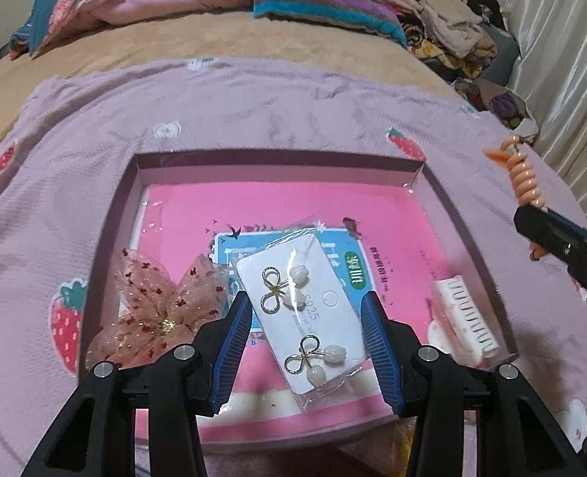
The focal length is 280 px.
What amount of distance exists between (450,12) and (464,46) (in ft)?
0.793

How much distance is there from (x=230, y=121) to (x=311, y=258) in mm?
253

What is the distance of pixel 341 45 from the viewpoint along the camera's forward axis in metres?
0.662

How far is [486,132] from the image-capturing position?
46.2 cm

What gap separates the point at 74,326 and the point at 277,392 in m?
0.155

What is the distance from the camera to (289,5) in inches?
28.81

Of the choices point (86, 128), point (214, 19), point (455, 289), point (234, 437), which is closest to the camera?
point (234, 437)

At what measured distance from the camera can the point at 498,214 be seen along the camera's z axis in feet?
0.986

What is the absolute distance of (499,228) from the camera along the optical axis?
28.5cm

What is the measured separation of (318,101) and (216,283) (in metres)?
0.320

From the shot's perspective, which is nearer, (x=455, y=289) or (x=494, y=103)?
(x=455, y=289)

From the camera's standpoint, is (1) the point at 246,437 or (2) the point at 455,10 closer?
(1) the point at 246,437

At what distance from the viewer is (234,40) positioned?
55.4 centimetres

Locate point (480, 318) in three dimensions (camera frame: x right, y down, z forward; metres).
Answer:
(0.139, 0.061, 0.172)

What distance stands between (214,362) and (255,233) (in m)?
0.162

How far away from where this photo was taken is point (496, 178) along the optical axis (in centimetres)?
35.1

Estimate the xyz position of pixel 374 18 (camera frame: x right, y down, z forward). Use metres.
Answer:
(0.294, -0.825, 0.790)

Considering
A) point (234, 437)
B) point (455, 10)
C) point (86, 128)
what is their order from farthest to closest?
point (455, 10) > point (86, 128) > point (234, 437)

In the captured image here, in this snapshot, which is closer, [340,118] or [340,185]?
[340,185]

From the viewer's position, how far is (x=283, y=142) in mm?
301

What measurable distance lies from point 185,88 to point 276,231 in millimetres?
278

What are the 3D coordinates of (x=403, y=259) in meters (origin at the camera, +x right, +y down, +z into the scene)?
(0.099, 0.019, 0.240)

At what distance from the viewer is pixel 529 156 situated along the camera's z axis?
44.9 cm
